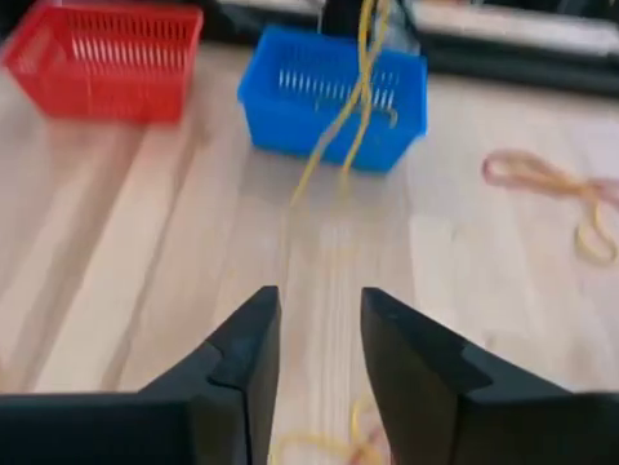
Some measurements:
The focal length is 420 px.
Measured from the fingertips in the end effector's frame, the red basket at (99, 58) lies 19.8 cm left, 7.4 cm up and 36.8 cm forward.
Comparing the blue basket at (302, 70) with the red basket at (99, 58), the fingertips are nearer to the blue basket.
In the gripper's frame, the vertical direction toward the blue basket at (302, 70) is up.
